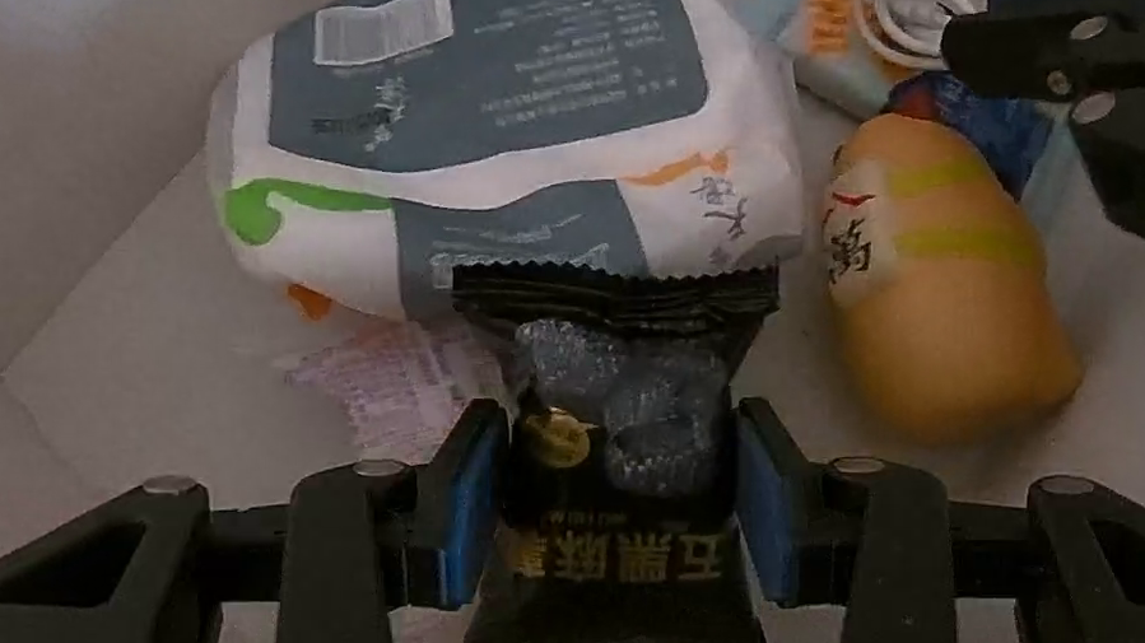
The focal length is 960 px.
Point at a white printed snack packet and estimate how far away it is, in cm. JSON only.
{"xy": [566, 97], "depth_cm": 19.4}
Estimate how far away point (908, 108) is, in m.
0.215
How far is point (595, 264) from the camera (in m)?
0.164
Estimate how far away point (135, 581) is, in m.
0.072
